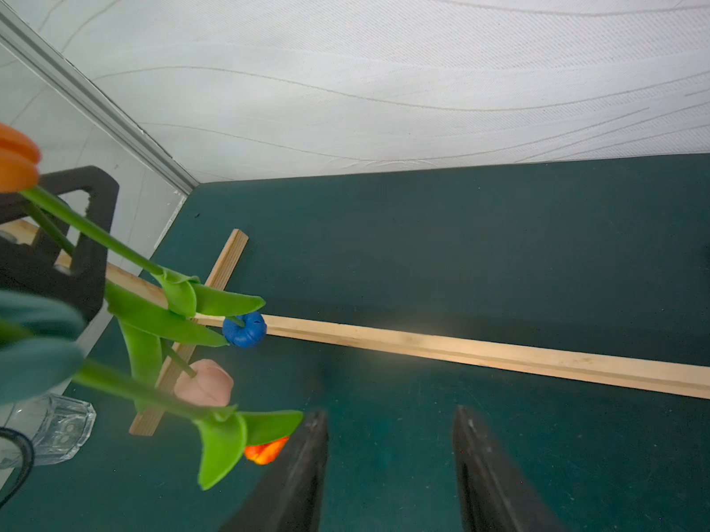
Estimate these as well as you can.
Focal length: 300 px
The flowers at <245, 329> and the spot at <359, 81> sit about thirty-three centimetres from each other.
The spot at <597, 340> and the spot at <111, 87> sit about seventy-six centimetres from each other.
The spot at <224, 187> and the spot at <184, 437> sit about forty-three centimetres from each other.
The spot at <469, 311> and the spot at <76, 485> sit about fifty-one centimetres from each other.
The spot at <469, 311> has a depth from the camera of thirty-two centimetres.
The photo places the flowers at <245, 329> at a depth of thirty-one centimetres.
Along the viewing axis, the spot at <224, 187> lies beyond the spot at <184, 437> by twenty-six centimetres.
